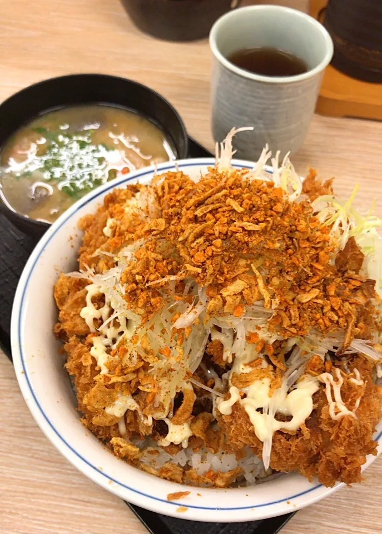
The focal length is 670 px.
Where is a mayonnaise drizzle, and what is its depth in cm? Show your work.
Pixel: (282, 406)
Edge pixels: (218, 408), (312, 404)
Apparent size = √((312 - 218)² + (408 - 404)²) = 94 px
Real size ≈ 3.9 cm
Distance from the camera = focal length × real size / apparent size = 670 × 3.9 / 94 = 27.8 cm
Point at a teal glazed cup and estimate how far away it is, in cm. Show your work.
Pixel: (261, 92)
Edge pixels: (254, 158), (276, 6)
Apparent size = √((276 - 254)² + (158 - 6)²) = 154 px
Real size ≈ 8.9 cm
Distance from the camera = focal length × real size / apparent size = 670 × 8.9 / 154 = 38.7 cm
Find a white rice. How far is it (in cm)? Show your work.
Pixel: (209, 462)
Edge pixels: (143, 454), (271, 471)
Apparent size = √((271 - 143)² + (471 - 454)²) = 129 px
Real size ≈ 5.8 cm
Distance from the camera = focal length × real size / apparent size = 670 × 5.8 / 129 = 30.1 cm
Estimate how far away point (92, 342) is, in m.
0.30
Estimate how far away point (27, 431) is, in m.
0.32
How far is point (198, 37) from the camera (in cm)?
50.0
